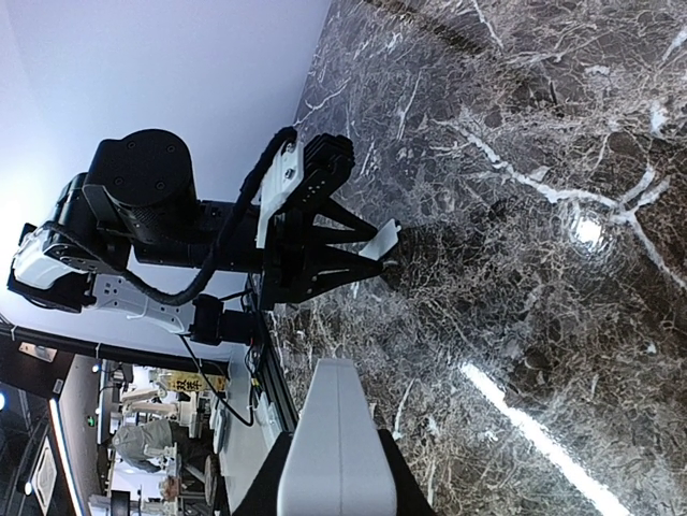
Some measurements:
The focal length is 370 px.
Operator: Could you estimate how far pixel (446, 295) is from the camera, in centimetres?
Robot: Approximately 23.5 centimetres.
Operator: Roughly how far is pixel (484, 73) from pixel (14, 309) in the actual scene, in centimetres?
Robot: 108.1 centimetres
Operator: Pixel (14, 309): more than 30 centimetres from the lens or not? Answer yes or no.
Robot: yes
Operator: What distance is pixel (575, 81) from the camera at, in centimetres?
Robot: Estimated at 15.4 centimetres.
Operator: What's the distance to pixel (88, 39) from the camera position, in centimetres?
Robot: It's 57.2 centimetres away.
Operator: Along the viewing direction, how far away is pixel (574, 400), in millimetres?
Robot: Around 135 millimetres.
